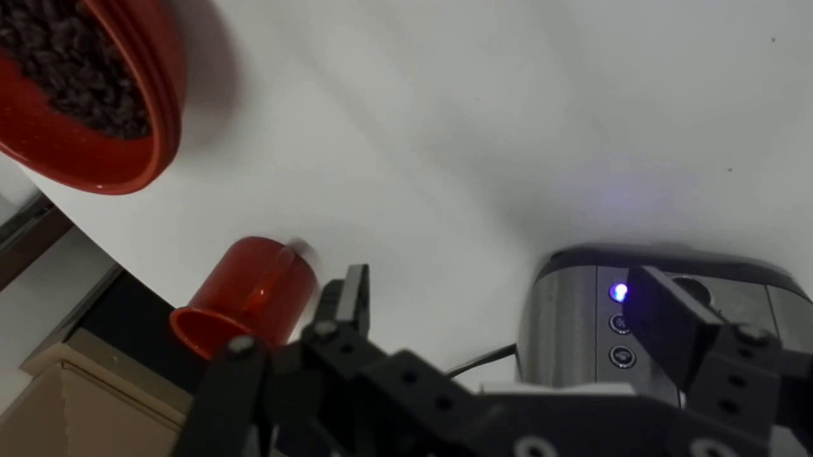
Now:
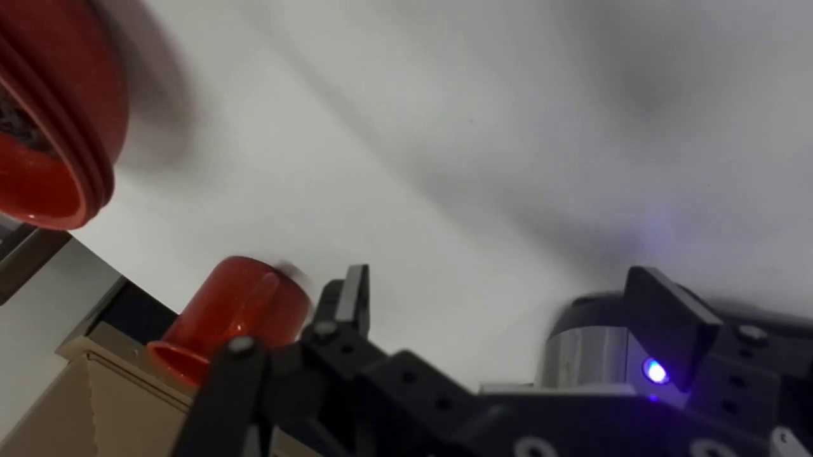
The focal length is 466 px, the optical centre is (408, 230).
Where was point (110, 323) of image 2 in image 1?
[89, 329]
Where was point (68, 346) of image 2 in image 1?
[41, 356]
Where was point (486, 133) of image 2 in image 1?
[488, 109]
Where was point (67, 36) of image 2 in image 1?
[155, 25]
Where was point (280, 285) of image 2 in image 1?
[294, 259]
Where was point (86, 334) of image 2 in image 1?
[64, 340]
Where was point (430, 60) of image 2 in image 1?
[448, 50]
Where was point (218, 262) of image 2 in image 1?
[234, 242]
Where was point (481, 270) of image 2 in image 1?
[475, 234]
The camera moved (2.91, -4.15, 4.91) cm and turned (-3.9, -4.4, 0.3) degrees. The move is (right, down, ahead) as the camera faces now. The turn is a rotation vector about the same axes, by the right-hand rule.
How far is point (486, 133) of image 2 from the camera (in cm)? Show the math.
In image 1: (488, 109)
Lens distortion: small
Without the rotation = (488, 109) rotated by (3.9, 4.4, -0.3) degrees = (527, 72)
Shift in y = 72 - 133 = -61 px
Pixels from centre = 72 - 230 = -158 px
Depth = (focal length * move down - pixels from centre * move ahead) / shift = (466 * (-4.15) - (-158) * 4.91) / (-61) = (-1933.9 - (-775.78)) / (-61) = -1158.12 / (-61) = 19.0 cm
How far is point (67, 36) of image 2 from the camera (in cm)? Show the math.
In image 1: (155, 25)
Lens distortion: small
Without the rotation = (155, 25) rotated by (3.9, 4.4, -0.3) degrees = (191, -4)
Shift in x = 191 - 67 = 124 px
Pixels from centre = 191 - 408 = -217 px
Depth = (focal length * move right - pixels from centre * move ahead) / shift = (466 * 2.91 - (-217) * 4.91) / 124 = (1356.06 - (-1065.47)) / 124 = 2421.53 / 124 = 19.5 cm
